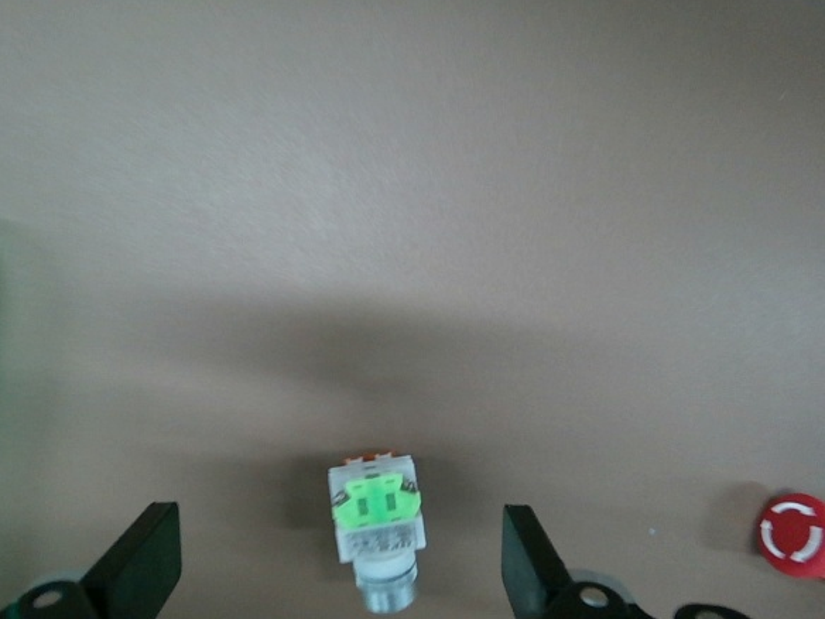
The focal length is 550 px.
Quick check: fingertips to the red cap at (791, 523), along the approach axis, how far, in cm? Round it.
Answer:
approx. 10 cm
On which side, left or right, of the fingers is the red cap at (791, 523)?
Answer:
right
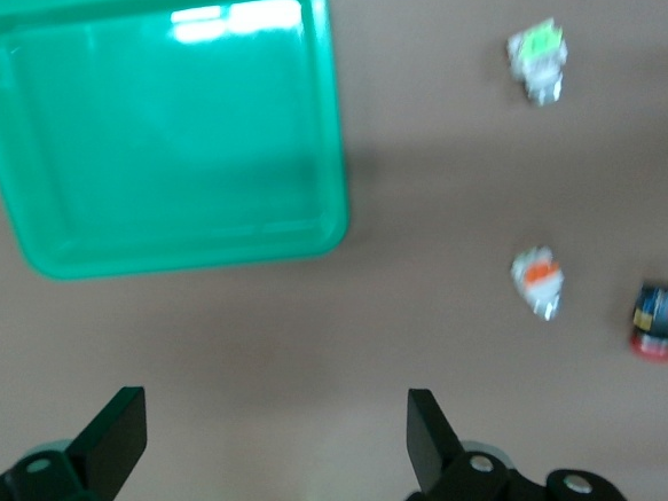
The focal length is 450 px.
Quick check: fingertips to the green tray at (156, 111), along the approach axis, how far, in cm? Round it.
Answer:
approx. 27 cm
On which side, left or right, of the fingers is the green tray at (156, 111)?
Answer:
left
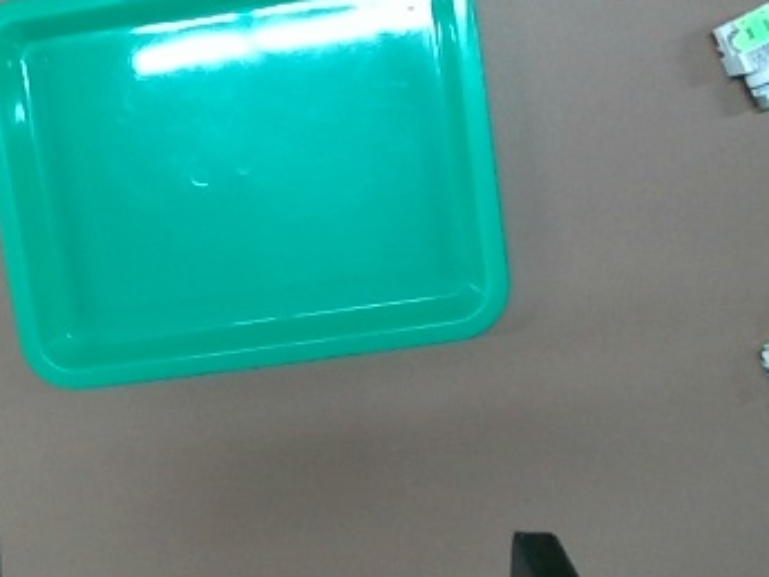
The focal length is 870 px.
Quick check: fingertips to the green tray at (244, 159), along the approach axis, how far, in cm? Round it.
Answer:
approx. 44 cm
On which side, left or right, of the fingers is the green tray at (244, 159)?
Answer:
left
